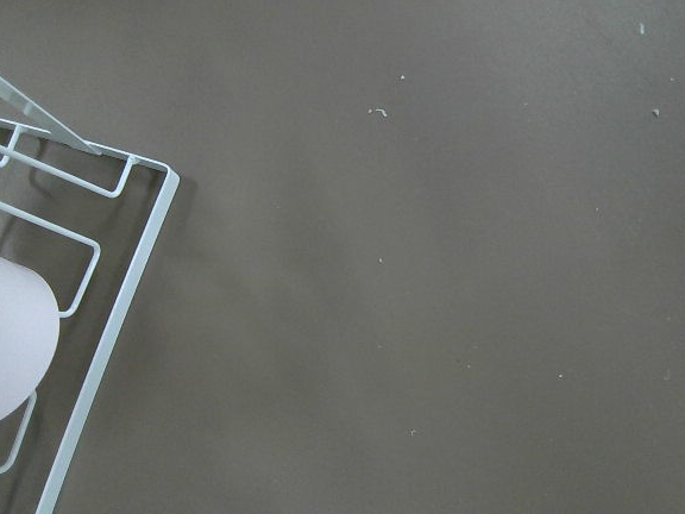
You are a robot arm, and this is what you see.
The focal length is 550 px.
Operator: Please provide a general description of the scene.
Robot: A pale wire rack is partly visible at the left edge, with a smooth, rounded white object beside its bars. The remainder of the view is a plain grey-brown surface scattered with small pale specks of debris.
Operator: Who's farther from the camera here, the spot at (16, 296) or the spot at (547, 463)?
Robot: the spot at (547, 463)
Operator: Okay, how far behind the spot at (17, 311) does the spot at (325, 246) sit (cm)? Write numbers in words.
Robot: ten centimetres
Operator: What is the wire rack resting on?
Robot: The wire rack is resting on a plain grey-brown surface.
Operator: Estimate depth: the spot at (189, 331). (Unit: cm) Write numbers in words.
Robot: thirty-two centimetres
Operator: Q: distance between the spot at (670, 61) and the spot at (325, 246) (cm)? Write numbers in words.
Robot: twenty-three centimetres
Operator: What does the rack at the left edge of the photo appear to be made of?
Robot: The rack appears to be made of metal coated in a pale finish.
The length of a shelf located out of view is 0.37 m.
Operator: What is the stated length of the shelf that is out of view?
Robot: 0.37 m
